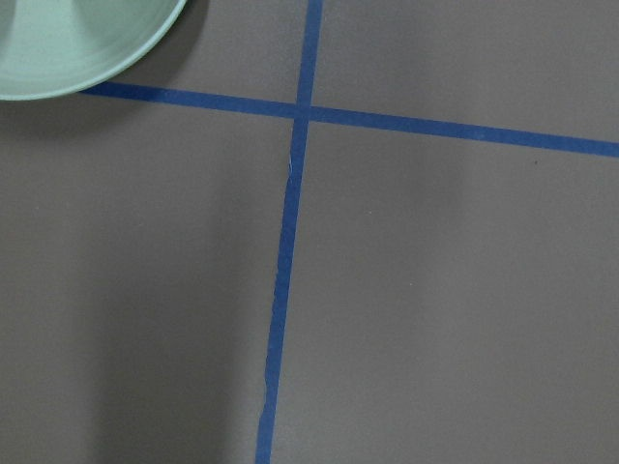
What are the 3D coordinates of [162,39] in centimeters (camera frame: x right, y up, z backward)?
(-9.9, 12.9, -30.0)

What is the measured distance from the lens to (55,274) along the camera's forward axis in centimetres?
29.5

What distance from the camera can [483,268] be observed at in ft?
1.01

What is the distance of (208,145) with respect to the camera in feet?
0.98

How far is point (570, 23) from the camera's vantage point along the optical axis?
31.3 centimetres

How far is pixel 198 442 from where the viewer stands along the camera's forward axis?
29.8cm

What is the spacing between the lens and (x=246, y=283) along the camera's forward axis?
11.83 inches

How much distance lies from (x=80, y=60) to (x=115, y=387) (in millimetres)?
216

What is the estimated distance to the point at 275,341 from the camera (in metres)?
0.30

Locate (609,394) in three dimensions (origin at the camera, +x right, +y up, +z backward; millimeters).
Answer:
(211, -116, -311)

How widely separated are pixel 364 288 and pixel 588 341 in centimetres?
16.3

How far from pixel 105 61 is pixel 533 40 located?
0.29 meters

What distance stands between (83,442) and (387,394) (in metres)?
0.20

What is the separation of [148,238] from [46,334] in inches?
3.62

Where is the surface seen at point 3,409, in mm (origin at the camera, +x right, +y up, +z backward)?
(-202, -118, -292)

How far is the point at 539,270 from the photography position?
12.20 inches

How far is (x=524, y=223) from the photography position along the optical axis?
0.31 meters

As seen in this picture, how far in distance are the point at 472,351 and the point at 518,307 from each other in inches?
1.74
